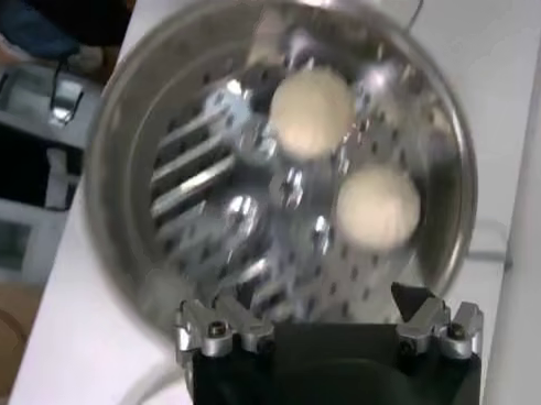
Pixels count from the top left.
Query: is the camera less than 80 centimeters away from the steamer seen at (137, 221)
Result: yes
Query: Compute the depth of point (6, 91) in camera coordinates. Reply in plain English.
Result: The distance from the camera to point (6, 91) comes out to 100.5 centimeters.
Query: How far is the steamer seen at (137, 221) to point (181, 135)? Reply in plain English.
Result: distance from the steamer seen at (137, 221) to point (181, 135) is roughly 8.5 centimeters
